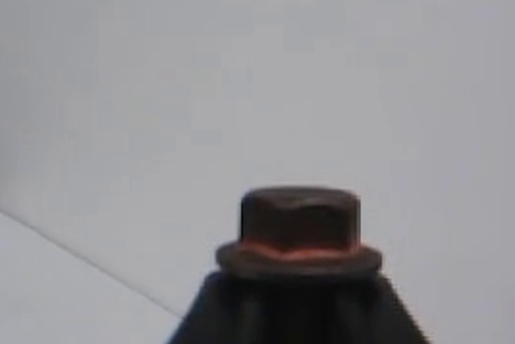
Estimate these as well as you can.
What's the biggest dimension of the bare bolt at pixel (298, 225)?
close to 1.4 cm
Give me the depth of the bare bolt at pixel (298, 225).
Roughly 11.0 cm.
